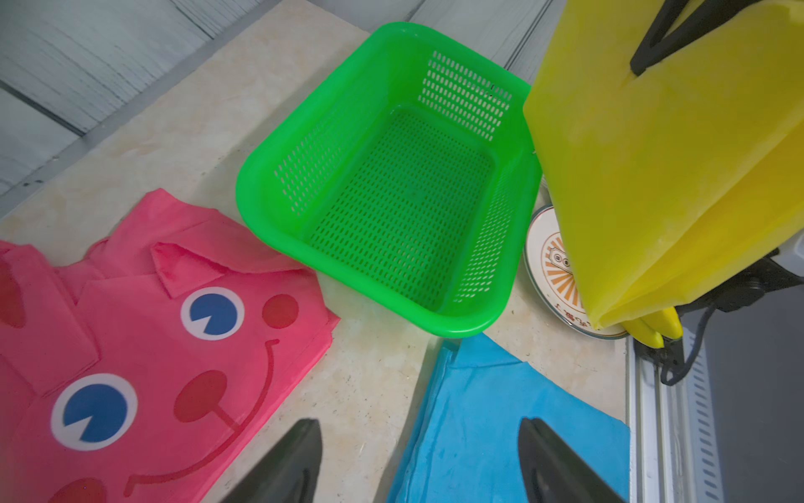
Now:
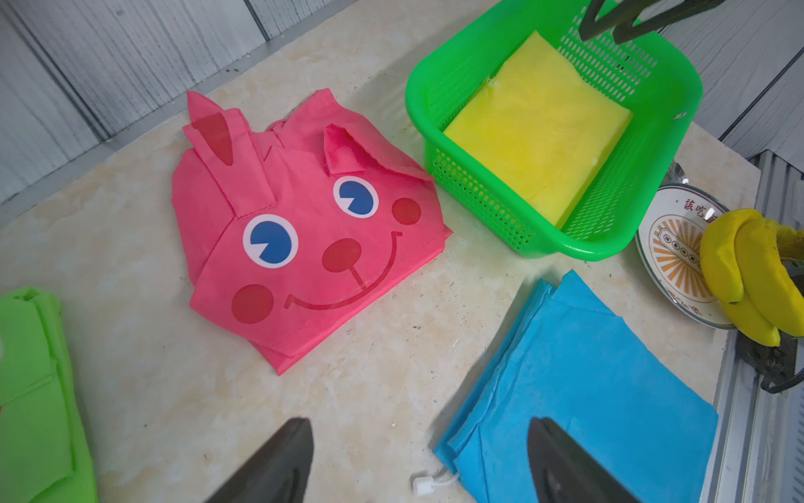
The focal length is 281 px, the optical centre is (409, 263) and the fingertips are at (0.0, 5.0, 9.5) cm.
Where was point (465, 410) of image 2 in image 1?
out of view
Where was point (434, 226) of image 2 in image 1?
[316, 318]
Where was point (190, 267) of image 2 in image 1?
out of view
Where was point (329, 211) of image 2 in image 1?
[178, 343]
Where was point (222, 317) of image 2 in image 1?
out of view
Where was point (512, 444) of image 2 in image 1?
out of view
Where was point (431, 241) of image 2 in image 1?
[316, 337]
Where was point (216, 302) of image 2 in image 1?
out of view
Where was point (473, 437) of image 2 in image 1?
out of view
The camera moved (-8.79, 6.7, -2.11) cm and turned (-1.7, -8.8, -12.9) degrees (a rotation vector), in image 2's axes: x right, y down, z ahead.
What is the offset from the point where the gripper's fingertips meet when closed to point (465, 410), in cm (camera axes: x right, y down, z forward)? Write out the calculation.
Same point in image 1: out of view, so can't triangulate
Depth by eye ≈ 27.0 cm
Right of the camera ≈ 5.3 cm
Down from the camera ≈ 13.1 cm
Offset = (right, down, depth) - fingertips = (5.3, 13.1, 27.0) - (0.0, 5.0, 9.5) = (5.3, 8.1, 17.5) cm
Is that point where the fingertips would close? no
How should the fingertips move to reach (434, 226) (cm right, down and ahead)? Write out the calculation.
Same point in image 1: (316, 318)
Lens distortion: small
With the camera's turn undone = (316, 318) rotated by (1.7, 8.8, 12.9) degrees = (353, 291)
Parallax in x = 353 - 434 = -81 px
Pixels from centre = 353 - 409 = -56 px
Depth = (focal length × move right - pixels from centre × move ahead) / parallax = (281 × (-8.79) - (-56) × (-2.11)) / (-81) = (-2469.99 - 118.16) / (-81) = -2588.15 / (-81) = 32.0 cm
Right of the camera ≈ 2.8 cm
Down from the camera ≈ -3.9 cm
Offset = (right, down, depth) - fingertips = (2.8, -3.9, 32.0) - (0.0, 5.0, 9.5) = (2.8, -8.9, 22.5) cm
Is that point where the fingertips would close? no
